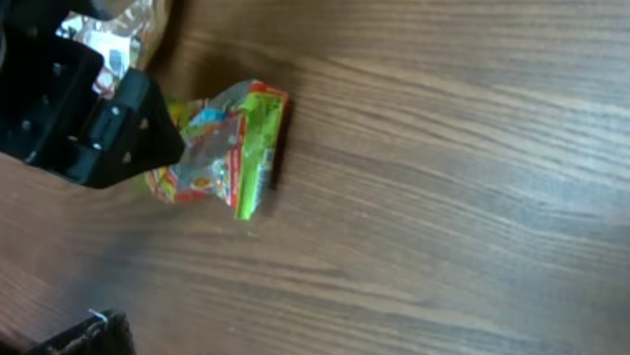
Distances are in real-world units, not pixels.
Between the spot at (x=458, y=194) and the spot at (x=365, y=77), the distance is 11.9 centimeters.
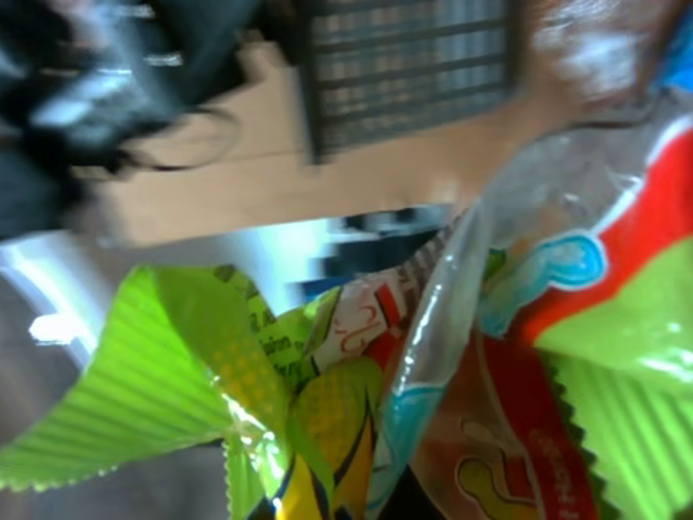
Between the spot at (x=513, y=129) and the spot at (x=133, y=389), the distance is 60.8 centimeters.
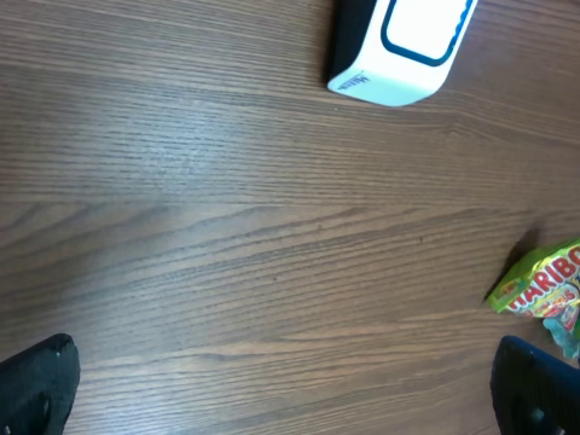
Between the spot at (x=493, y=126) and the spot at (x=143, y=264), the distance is 40.1 centimeters.
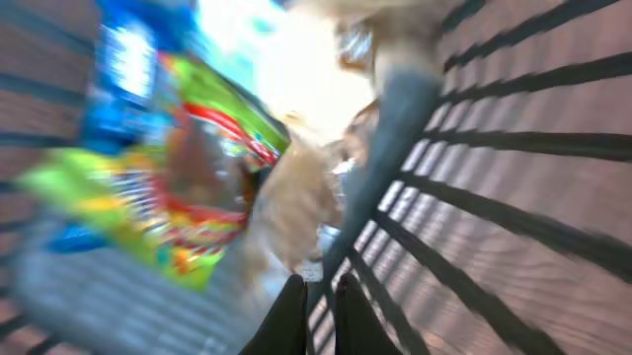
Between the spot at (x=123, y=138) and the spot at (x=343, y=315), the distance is 21.6 centimeters.
